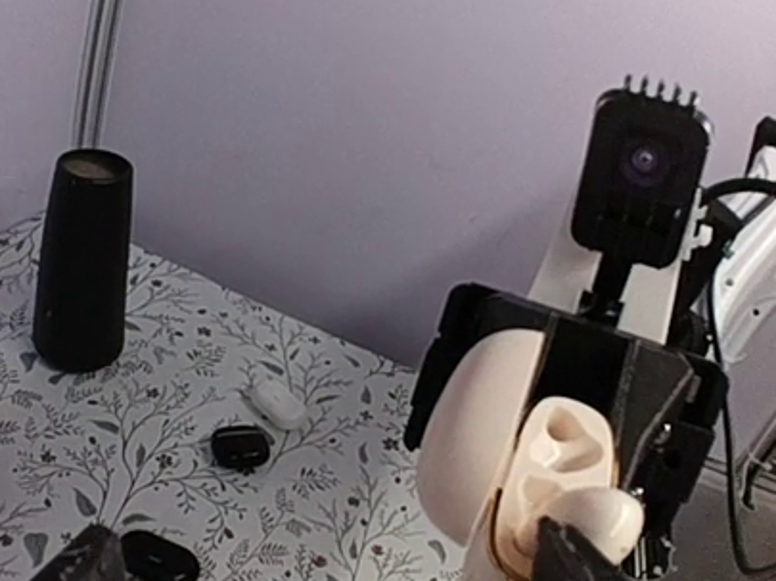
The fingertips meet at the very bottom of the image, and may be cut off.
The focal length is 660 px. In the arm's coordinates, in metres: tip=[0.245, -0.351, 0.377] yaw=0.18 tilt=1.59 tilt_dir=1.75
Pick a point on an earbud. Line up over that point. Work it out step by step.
Earbud: at (596, 518)
Going straight down, the gripper lands: below the image
Error right in the image ≈ 0.041 m
Error up in the image ≈ 0.002 m
Image right, in the arm's axes = (cos(yaw), sin(yaw)) = (cos(0.18), sin(0.18)) = (0.984, 0.179)
Image up, in the arm's axes = (-sin(yaw), cos(yaw)) = (-0.179, 0.984)
Move = error right · image right + error up · image up = 0.041 · (0.984, 0.179) + 0.002 · (-0.179, 0.984) = (0.040, 0.009) m
Target = tip + move = (0.245, -0.351) + (0.040, 0.009) = (0.285, -0.342) m
Distance to move = √(0.040² + 0.009²) = 0.041 m
Lined up before the move (within 0.02 m)? 0.041 ≥ 0.02, so no
